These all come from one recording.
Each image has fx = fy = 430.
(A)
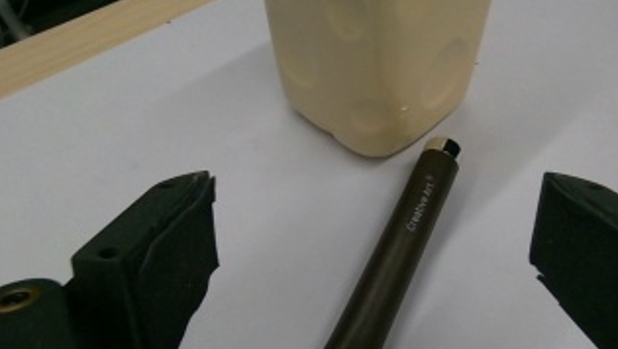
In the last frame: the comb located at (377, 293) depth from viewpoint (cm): 15.2
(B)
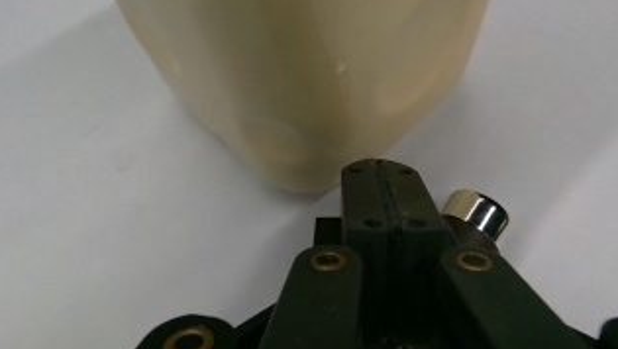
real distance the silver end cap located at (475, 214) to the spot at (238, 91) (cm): 6.1
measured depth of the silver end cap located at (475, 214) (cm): 9.8
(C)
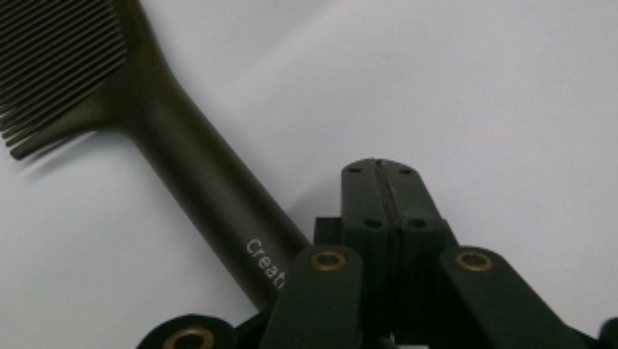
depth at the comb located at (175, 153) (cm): 9.7
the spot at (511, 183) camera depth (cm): 11.4
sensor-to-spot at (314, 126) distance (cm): 12.0
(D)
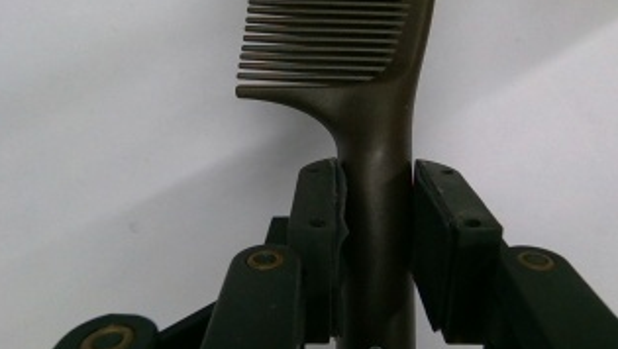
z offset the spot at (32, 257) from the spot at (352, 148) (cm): 3.6
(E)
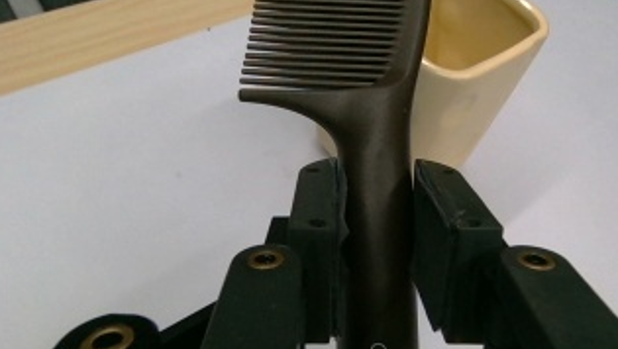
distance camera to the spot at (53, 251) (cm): 22.0
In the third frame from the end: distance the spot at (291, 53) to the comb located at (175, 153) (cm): 5.2
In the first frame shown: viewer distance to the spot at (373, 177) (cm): 20.4
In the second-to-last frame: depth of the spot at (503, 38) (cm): 15.2
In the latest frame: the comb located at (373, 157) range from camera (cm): 9.7
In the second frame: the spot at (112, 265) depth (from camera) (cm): 12.2
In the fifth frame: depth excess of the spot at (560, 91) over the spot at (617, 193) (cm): 5.6
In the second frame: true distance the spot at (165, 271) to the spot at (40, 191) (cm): 5.2
